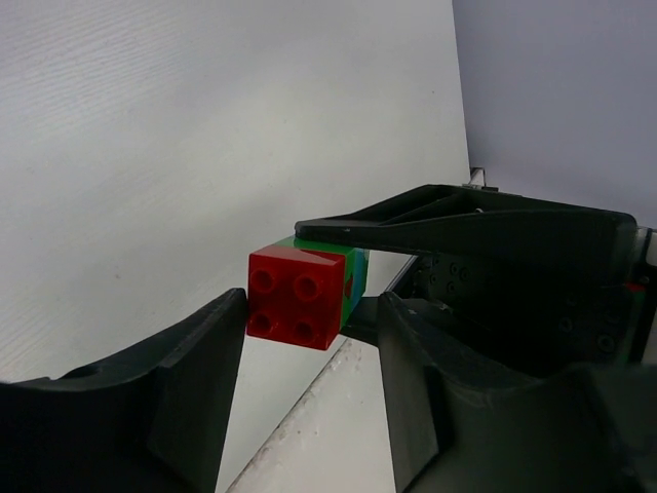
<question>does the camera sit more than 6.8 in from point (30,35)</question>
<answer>Yes.</answer>
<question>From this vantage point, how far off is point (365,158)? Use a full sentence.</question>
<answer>Measured from the camera, point (365,158) is 19.3 in away.</answer>
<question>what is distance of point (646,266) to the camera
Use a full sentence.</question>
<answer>From the viewpoint of this photo, point (646,266) is 5.2 in away.</answer>
